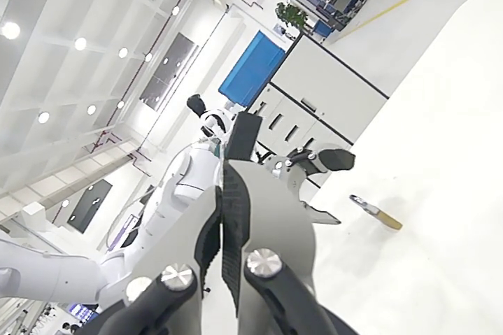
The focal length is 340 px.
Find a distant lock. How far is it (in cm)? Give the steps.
Position in the image: (377, 210)
Edge pixels: (350, 196), (400, 228)
Size in the image = √((400 - 350)² + (228 - 196)²) = 59 px
Physical size ≈ 6.7 cm
Depth = focal length · physical size / size in the image = 340 · 6.7 / 59 = 38.6 cm
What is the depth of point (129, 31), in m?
5.541
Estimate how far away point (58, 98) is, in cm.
490.9
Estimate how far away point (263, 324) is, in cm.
8.5
